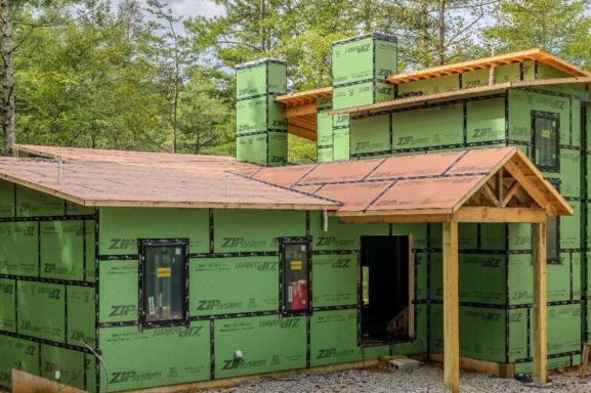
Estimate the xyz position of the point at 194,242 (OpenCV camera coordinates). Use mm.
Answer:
(-1696, 774, 12570)

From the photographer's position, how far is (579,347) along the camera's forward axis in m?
15.2

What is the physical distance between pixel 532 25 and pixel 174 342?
804 inches

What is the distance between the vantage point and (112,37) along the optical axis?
30090 millimetres

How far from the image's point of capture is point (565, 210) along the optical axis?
13.2m

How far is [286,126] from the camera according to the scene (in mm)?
19853

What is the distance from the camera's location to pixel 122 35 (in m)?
35.6

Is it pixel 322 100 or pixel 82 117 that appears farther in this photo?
pixel 82 117

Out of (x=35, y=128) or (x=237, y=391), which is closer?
(x=237, y=391)

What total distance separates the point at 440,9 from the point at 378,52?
882cm

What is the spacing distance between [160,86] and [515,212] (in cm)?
2486

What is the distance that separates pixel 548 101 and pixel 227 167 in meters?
7.67

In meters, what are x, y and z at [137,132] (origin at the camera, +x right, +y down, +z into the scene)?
(-6.50, -2.62, 31.34)

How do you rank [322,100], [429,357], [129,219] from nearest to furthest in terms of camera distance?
1. [129,219]
2. [429,357]
3. [322,100]

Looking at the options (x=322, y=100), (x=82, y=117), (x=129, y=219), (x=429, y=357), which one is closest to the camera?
(x=129, y=219)

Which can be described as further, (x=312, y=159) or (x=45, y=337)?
(x=312, y=159)

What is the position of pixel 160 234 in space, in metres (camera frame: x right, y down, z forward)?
(-2.19, 0.63, 12.21)

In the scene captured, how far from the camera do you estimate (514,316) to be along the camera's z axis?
1390 cm

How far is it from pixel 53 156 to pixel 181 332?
282 inches

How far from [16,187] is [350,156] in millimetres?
7025

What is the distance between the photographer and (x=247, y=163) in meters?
19.7

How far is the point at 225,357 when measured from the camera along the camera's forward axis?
502 inches

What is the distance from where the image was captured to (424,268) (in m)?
15.3
